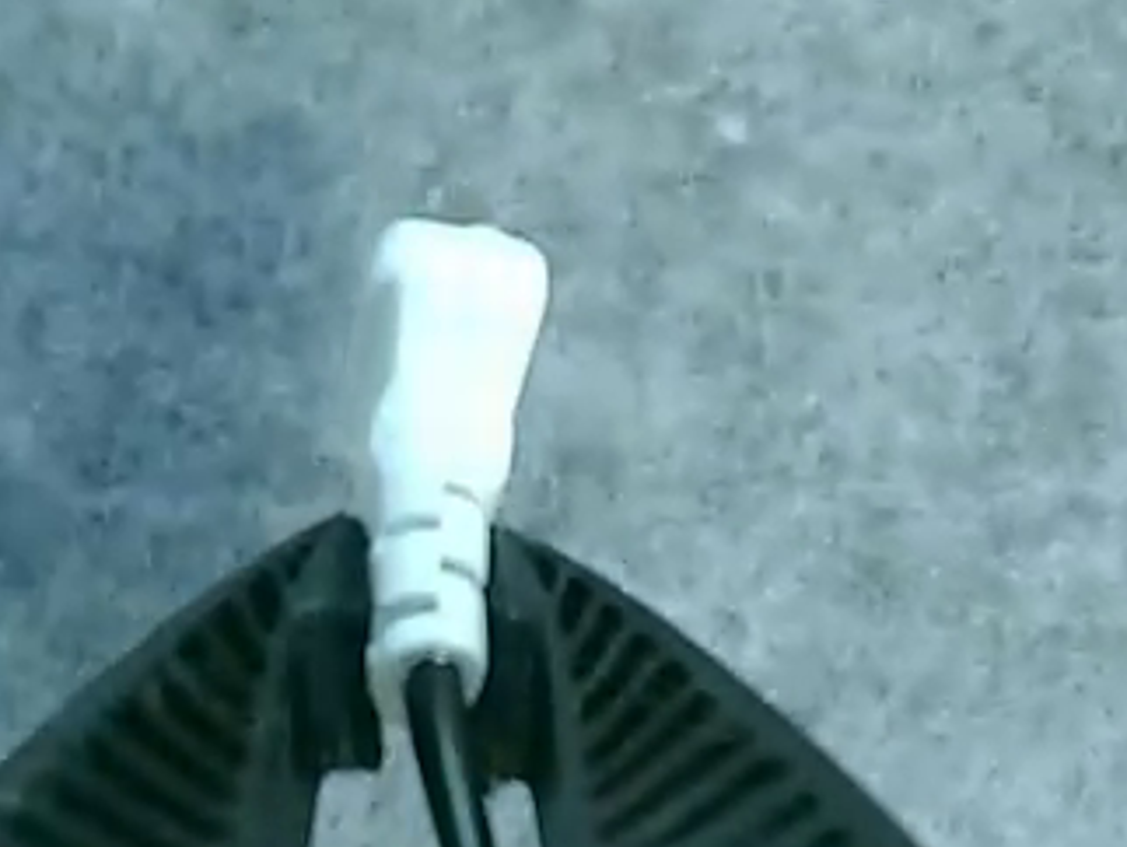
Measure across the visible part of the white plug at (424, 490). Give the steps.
Physical size ≈ 4.1 cm
Opposite edges: (388, 715), (467, 228)
Apparent size = √((467 − 388)² + (715 − 228)²) = 493 px
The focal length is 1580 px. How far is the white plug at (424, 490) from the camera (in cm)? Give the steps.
Distance = focal length × physical size ÷ apparent size = 1580 × 4.1 ÷ 493 = 13.1 cm
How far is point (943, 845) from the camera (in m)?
0.177
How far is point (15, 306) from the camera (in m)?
0.183
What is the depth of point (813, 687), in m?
0.179
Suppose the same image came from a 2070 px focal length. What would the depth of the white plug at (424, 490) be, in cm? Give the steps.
Distance = focal length × physical size ÷ apparent size = 2070 × 4.1 ÷ 493 = 17.2 cm
